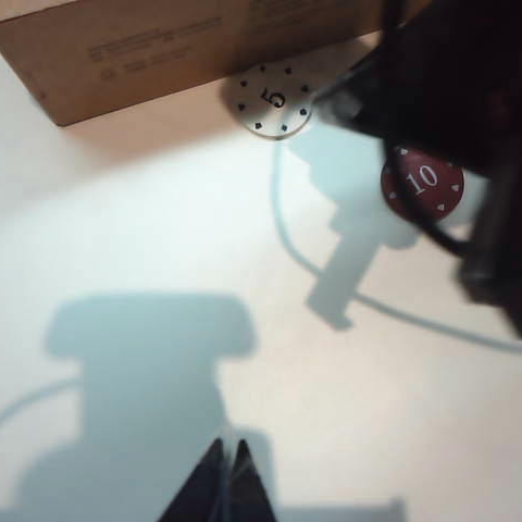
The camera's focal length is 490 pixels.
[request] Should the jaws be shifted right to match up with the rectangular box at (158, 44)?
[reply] no
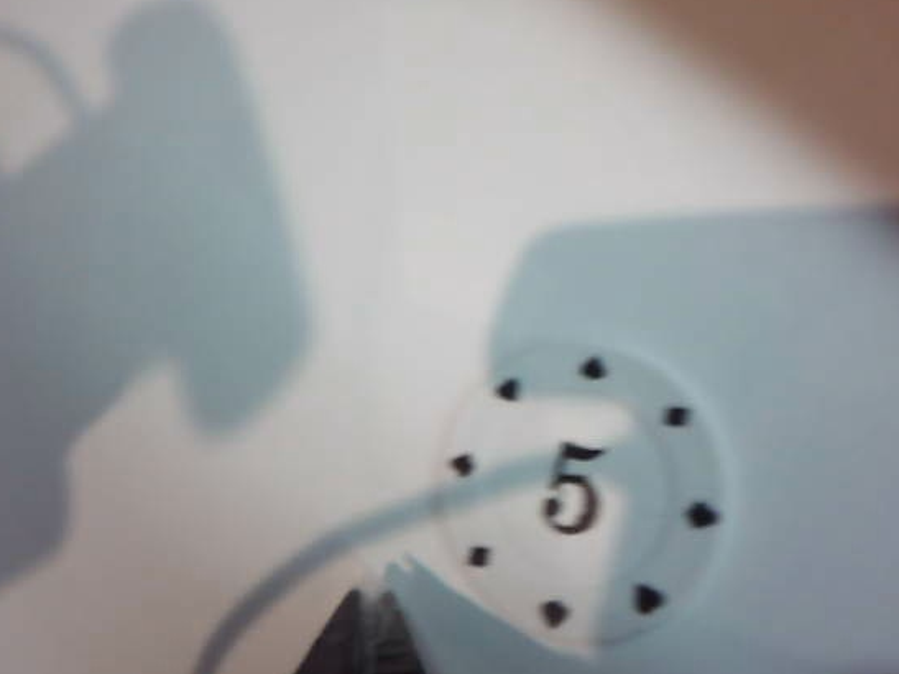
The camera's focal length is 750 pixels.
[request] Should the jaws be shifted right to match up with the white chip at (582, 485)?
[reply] yes
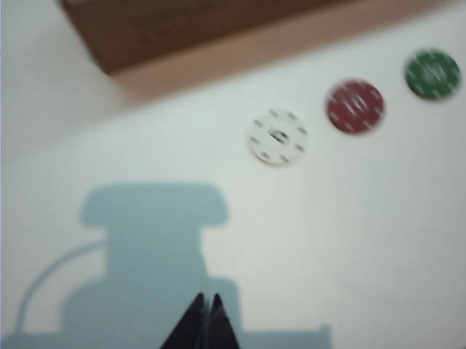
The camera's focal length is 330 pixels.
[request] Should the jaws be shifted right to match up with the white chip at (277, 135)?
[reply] yes
